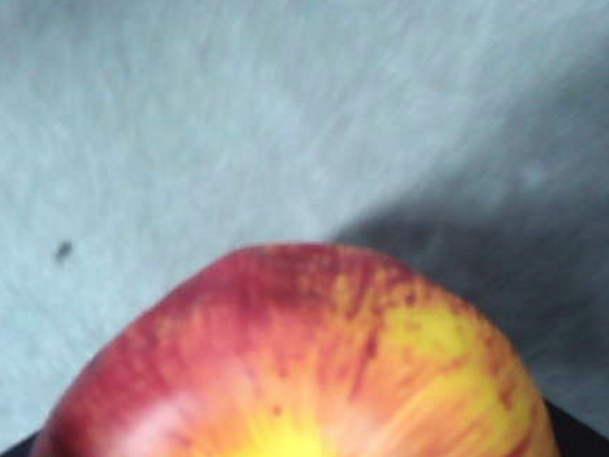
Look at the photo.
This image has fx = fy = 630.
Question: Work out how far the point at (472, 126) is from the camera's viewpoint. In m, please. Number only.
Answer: 0.129

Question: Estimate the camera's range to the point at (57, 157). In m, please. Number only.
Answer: 0.144

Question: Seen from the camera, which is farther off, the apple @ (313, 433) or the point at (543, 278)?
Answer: point at (543, 278)

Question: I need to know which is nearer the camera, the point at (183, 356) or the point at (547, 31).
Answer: point at (183, 356)

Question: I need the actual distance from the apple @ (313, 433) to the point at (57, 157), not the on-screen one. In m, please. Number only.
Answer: 0.103

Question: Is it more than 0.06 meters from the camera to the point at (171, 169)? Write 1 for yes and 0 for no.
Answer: 1

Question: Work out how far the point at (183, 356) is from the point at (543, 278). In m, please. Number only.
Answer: 0.084

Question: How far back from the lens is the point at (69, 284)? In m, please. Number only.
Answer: 0.144

